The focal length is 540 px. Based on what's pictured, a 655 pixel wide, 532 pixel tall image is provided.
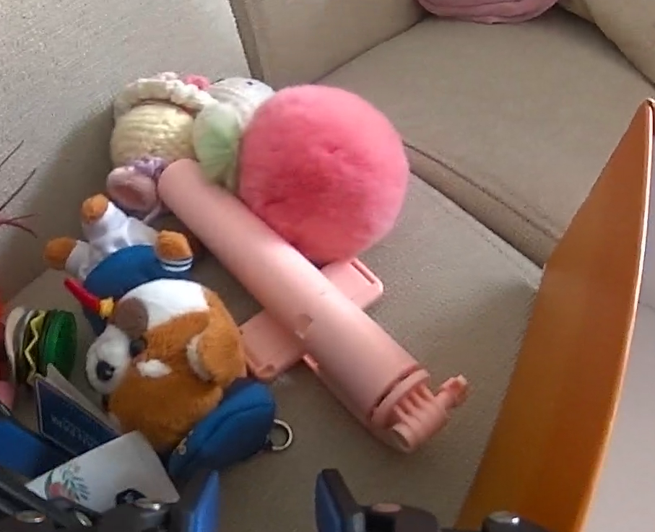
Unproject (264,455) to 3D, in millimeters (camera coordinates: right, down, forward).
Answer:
(-26, 78, 213)

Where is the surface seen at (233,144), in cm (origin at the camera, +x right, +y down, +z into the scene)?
(-4.3, -5.9, 24.9)

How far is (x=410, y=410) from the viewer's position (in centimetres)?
19.5

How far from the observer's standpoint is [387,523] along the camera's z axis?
0.300 feet

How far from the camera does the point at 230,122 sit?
0.252 m

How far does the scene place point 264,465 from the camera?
0.210 metres

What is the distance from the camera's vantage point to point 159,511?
0.092 meters

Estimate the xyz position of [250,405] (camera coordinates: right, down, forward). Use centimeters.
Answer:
(-2.8, 5.0, 18.9)

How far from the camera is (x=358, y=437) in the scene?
21.6cm

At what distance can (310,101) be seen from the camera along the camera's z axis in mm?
241

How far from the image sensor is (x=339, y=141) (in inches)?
9.10

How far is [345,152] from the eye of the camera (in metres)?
0.230
